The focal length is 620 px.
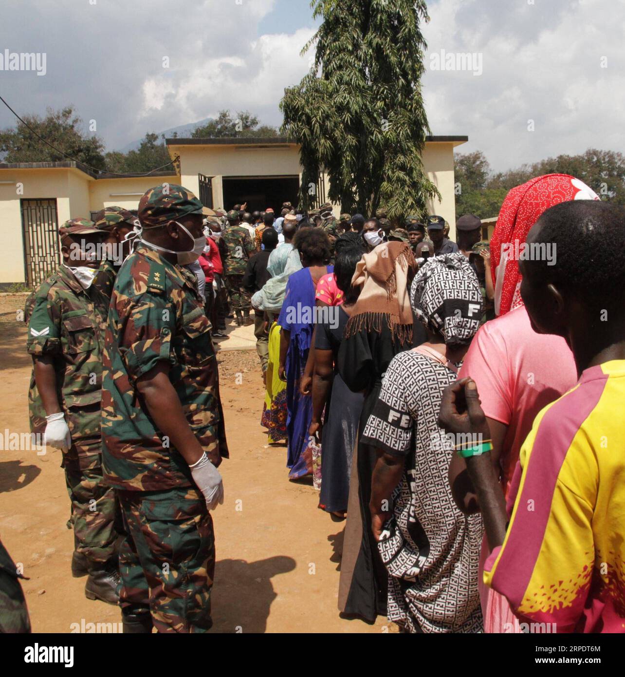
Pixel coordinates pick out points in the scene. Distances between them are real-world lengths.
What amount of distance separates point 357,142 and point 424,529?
1392cm

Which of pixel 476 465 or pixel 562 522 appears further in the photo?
pixel 476 465

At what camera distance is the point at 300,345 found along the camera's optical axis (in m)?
5.07

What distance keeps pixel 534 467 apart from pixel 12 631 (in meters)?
1.11

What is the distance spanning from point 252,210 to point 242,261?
12530 mm

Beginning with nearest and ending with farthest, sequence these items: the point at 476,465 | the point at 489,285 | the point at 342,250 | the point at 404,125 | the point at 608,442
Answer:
1. the point at 608,442
2. the point at 476,465
3. the point at 342,250
4. the point at 489,285
5. the point at 404,125

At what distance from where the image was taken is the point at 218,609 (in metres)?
3.46

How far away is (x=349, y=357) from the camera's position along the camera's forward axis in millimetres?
3332

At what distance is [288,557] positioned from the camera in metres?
4.01

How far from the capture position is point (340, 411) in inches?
160

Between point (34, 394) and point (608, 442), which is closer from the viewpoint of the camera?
point (608, 442)

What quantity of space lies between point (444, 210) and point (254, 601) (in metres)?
16.5

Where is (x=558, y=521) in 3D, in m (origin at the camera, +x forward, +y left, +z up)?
(1.09, -0.43, -0.32)

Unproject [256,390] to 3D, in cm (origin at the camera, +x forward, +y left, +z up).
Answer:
(826, 74, -70)

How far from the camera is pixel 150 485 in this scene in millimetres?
2426

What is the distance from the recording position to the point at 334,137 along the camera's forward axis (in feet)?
49.2

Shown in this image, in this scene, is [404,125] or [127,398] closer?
[127,398]

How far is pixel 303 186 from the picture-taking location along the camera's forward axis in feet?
52.4

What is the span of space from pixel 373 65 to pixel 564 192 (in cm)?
1467

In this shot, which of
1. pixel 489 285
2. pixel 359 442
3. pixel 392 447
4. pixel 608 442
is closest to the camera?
pixel 608 442

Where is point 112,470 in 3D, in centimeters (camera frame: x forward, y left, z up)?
(247, 80, -53)

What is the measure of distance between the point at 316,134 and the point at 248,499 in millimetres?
11705

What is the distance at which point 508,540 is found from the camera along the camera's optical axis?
1175 millimetres
